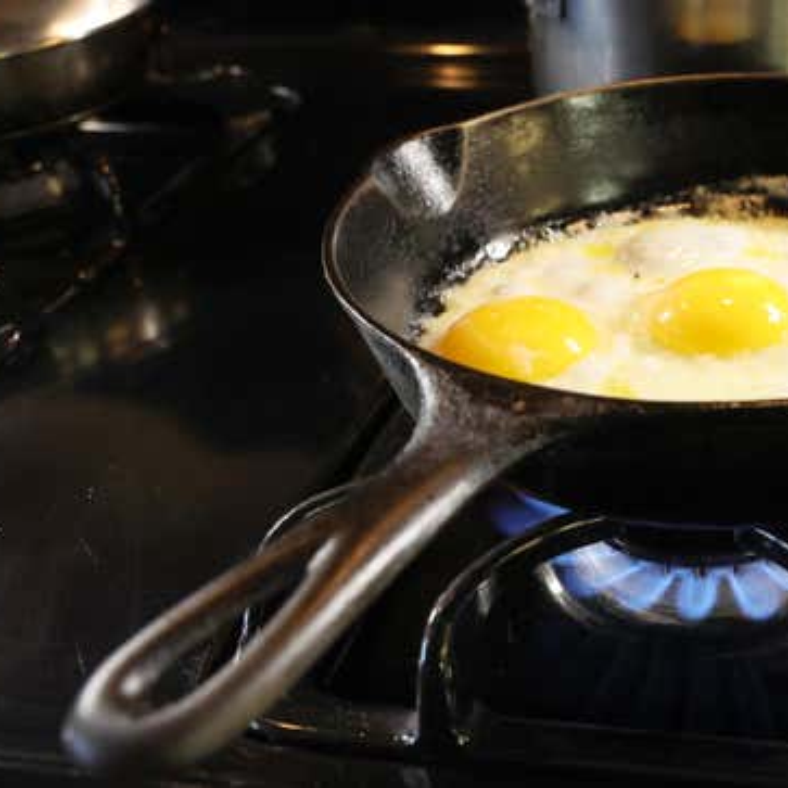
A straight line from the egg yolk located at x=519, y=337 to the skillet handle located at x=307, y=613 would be 19 cm long.
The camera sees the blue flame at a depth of 55 cm.
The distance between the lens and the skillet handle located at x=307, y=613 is 40 cm.
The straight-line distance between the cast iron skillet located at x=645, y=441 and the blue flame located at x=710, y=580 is 11 cm.
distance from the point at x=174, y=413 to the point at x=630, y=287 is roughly 16 cm
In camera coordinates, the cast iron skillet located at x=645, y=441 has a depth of 46 cm.
